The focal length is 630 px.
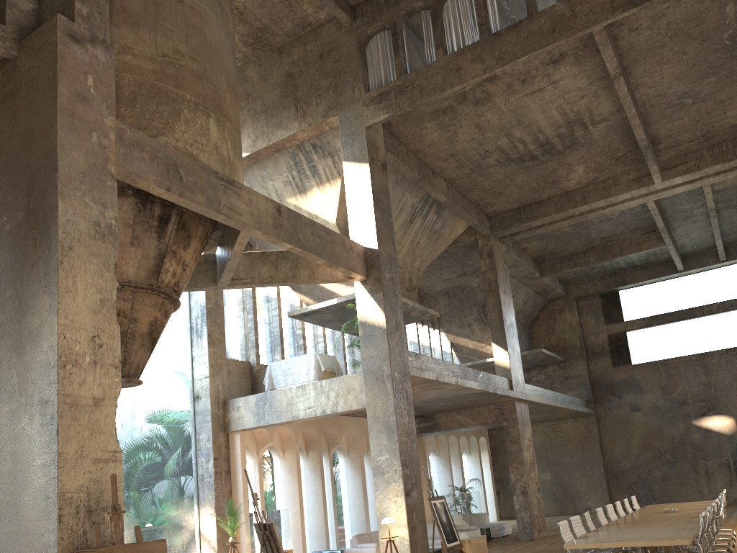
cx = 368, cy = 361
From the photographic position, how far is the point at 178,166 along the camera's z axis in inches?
325

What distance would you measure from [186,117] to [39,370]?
15.6 feet

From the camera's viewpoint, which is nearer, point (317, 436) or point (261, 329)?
point (317, 436)

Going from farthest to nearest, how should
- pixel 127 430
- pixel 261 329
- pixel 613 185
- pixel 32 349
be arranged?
1. pixel 127 430
2. pixel 261 329
3. pixel 613 185
4. pixel 32 349

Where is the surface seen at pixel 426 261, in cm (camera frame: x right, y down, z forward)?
(167, -291, 1819)

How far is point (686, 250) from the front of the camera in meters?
23.6

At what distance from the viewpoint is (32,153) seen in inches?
234

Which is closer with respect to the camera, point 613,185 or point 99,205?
point 99,205

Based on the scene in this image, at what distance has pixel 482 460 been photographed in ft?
86.9

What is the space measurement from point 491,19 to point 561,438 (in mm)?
18027

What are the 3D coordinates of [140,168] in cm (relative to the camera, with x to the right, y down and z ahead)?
(-277, -236, 769)

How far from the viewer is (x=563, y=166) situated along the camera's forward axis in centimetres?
1619

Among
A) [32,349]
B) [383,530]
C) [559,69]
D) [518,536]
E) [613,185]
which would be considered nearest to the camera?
[32,349]

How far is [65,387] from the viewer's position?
5356 millimetres

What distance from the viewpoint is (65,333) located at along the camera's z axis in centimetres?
545

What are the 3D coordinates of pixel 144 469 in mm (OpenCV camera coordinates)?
(-18370, 8826, 51825)

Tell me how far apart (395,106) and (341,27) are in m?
2.51

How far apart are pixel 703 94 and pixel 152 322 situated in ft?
40.6

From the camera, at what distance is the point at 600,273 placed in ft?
83.4

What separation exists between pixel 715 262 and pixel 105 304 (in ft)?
78.3

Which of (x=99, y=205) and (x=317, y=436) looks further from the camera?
(x=317, y=436)

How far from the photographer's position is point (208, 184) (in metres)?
8.68

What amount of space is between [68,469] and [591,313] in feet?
79.6
